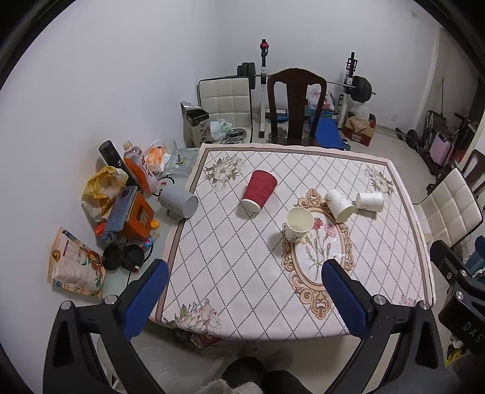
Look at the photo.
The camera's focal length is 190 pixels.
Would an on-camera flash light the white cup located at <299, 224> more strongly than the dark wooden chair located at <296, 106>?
yes
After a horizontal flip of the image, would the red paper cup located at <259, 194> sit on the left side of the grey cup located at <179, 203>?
yes
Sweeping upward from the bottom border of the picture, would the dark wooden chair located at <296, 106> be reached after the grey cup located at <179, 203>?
yes
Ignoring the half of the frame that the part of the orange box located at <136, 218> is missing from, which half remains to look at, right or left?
left
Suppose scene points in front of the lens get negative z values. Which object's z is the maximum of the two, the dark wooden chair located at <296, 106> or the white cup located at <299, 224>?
the white cup
